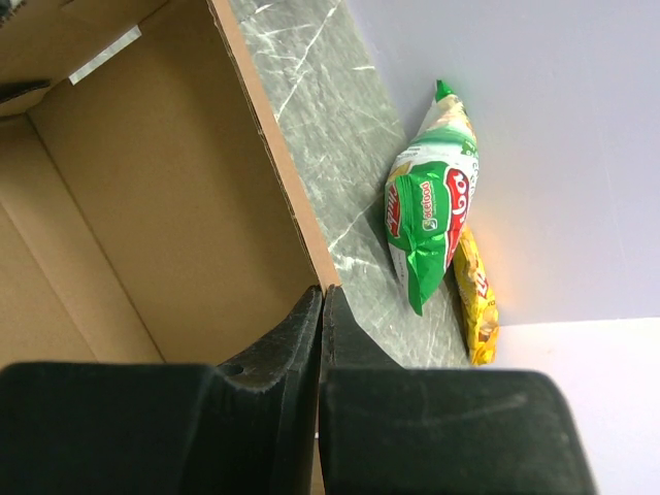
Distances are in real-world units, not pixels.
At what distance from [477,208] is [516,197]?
61mm

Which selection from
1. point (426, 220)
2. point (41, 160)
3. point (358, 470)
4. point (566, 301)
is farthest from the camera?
point (566, 301)

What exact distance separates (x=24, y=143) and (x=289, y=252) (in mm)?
138

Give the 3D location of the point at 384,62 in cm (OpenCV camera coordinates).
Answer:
(6.4, -25.0, 55.3)

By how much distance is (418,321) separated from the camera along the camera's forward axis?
1.703 ft

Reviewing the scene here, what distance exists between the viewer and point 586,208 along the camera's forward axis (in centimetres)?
57.7

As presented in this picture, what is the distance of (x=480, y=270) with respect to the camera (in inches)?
25.05

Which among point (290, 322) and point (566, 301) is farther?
point (566, 301)

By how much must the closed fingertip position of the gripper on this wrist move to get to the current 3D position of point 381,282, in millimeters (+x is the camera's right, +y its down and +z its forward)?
(54, 23, 308)

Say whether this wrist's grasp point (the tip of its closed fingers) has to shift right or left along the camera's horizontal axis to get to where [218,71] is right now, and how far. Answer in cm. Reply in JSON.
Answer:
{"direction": "left", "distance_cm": 3.9}

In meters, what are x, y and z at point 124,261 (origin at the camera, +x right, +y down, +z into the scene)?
(-0.108, 0.008, 0.204)

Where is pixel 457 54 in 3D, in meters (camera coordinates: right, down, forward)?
(0.154, -0.245, 0.518)

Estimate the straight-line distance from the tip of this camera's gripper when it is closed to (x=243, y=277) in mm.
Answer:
49

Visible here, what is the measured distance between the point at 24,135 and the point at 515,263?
2.203 feet

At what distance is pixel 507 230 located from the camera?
651mm

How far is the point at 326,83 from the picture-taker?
433 mm

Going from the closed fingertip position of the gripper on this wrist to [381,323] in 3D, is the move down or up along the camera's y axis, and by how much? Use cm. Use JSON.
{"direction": "down", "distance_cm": 6.7}

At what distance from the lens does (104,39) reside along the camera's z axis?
15.3 cm

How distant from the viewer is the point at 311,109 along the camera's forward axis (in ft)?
1.315

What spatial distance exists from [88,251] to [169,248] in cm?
4.9

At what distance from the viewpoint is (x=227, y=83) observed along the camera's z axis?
0.495 feet

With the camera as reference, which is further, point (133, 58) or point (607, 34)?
point (607, 34)

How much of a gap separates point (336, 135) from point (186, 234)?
0.281 m

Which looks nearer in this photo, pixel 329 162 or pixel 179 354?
pixel 179 354

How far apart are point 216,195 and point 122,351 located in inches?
4.16

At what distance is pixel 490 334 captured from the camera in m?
0.673

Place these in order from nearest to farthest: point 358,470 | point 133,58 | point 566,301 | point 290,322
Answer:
point 358,470
point 290,322
point 133,58
point 566,301
